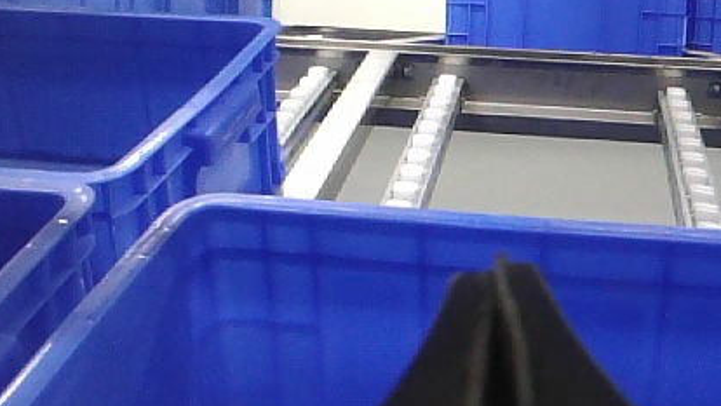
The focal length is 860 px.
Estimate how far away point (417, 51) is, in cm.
117.0
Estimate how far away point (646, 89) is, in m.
1.15
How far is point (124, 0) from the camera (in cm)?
157.8
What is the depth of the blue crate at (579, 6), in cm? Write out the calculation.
Actual size ≈ 41.5 cm
Opposite edges: (448, 2), (685, 11)
Apparent size = √((685 - 448)² + (11 - 2)²) = 237 px
Depth = focal length · actual size / apparent size = 860 · 41.5 / 237 = 150.6 cm
